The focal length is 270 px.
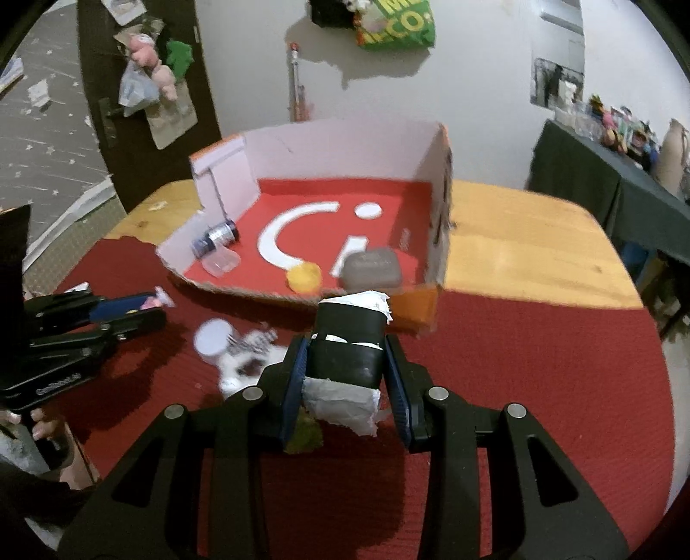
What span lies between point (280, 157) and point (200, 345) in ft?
0.890

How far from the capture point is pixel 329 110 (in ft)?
3.791

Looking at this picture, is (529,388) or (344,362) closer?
(344,362)

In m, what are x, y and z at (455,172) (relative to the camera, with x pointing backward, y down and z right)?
(-1.194, -0.513, 0.566)

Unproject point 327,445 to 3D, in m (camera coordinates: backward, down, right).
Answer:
(-0.139, 0.105, -0.010)

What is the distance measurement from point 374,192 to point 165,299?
27.4 centimetres

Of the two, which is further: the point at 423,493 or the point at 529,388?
the point at 529,388

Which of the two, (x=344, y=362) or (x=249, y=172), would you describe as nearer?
(x=344, y=362)

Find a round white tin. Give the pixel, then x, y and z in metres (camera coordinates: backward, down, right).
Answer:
[212,338], at (-0.194, 0.052, -0.106)

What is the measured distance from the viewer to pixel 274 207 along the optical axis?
0.357 meters

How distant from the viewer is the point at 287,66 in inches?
40.22

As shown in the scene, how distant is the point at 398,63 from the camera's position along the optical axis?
893 millimetres

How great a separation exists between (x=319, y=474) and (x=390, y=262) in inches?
6.48

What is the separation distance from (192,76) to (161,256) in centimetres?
151.2

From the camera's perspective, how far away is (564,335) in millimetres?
164

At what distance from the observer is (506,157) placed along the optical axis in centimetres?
103.1

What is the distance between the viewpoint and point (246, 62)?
1.033 metres

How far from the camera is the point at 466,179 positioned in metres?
1.199
